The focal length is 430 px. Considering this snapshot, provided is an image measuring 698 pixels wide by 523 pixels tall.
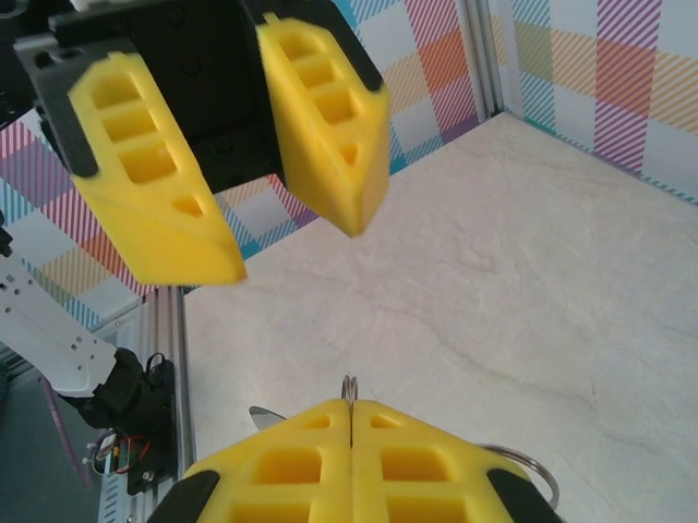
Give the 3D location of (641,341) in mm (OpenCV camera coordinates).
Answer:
(310, 82, 441)

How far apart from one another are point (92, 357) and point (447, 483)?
1.827 feet

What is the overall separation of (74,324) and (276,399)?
260 mm

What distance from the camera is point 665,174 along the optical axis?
565mm

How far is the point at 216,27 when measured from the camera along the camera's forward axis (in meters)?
0.132

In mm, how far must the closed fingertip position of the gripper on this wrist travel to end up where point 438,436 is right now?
25

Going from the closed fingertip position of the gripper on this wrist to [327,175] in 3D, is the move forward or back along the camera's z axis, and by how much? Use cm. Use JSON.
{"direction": "forward", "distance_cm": 1.7}

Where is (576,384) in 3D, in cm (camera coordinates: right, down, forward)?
(23.9, 12.5, 43.8)

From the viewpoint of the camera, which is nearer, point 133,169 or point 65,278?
point 133,169

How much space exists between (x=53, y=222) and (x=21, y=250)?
7.5 cm

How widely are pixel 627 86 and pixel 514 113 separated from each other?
11.32 inches

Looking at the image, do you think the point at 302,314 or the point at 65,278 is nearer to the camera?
the point at 302,314

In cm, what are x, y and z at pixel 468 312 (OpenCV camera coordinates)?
(15.9, 6.3, 54.7)

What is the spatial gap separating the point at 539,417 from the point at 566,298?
0.154m

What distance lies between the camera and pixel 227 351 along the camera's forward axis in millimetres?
666

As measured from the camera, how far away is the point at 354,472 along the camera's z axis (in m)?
0.063

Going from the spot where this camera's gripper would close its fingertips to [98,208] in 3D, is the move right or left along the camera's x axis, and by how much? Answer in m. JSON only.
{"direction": "left", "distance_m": 0.056}

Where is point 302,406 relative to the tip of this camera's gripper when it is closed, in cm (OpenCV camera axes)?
(-5.4, 14.8, 45.2)

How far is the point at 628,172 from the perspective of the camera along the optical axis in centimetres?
62.2

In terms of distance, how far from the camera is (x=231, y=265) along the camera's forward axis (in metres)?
0.094

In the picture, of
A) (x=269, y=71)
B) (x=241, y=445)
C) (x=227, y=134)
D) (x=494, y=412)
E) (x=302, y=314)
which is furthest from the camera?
(x=302, y=314)

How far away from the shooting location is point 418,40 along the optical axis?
0.750 meters

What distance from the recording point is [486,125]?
807 mm

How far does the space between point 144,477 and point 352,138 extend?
1.967 feet

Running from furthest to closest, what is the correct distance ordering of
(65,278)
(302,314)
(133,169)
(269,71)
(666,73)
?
(65,278) → (302,314) → (666,73) → (269,71) → (133,169)

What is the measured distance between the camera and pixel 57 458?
0.644 metres
